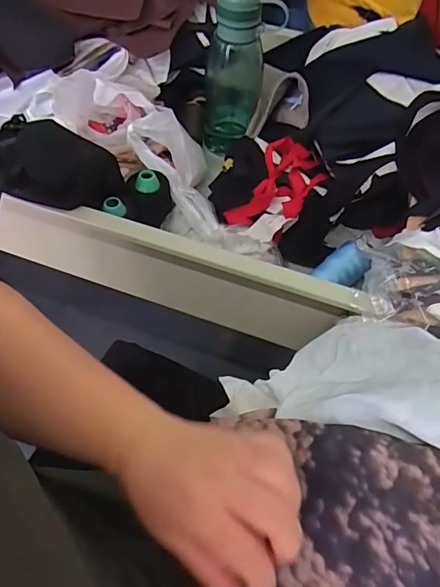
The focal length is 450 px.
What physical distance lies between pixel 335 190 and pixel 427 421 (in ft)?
1.345

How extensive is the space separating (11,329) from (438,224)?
17.61 inches

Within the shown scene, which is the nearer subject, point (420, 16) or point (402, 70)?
point (402, 70)

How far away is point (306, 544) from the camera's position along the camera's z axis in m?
0.283

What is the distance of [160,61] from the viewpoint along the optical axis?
2.463ft

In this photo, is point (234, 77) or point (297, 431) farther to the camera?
point (234, 77)

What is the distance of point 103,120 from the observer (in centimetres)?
70.8

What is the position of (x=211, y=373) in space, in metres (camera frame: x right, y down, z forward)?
(-0.015, 0.140, 0.776)

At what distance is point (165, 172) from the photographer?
64.0cm

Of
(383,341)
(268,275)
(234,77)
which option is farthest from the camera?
(234,77)

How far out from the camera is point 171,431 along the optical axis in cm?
30.5

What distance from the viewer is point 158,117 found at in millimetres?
651

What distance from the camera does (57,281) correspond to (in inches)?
27.94

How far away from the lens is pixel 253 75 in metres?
0.796

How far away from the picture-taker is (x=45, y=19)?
0.670 meters

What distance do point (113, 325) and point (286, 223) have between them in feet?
1.126

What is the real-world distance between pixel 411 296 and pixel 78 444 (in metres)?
0.343

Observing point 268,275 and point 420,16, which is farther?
point 420,16

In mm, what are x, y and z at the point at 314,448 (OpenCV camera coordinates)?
(66, 109, 308)

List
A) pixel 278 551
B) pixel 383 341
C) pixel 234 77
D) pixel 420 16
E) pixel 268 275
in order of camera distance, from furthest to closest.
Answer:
pixel 420 16 > pixel 234 77 > pixel 268 275 > pixel 383 341 > pixel 278 551

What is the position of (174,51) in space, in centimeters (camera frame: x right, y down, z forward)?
(-7.7, -40.6, 76.7)

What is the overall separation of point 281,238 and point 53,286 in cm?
37.0
